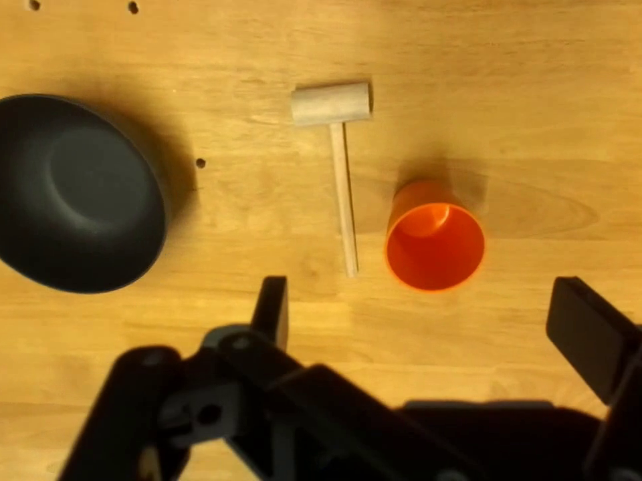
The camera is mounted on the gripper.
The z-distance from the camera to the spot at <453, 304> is 49.4 centimeters.
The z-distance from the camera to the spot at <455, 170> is 43.5 centimeters.
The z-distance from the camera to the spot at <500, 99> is 40.6 centimeters.
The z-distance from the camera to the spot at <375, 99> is 41.4 centimeters.
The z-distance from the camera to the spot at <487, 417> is 9.2 centimeters.
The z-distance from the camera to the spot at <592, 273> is 46.7 centimeters.
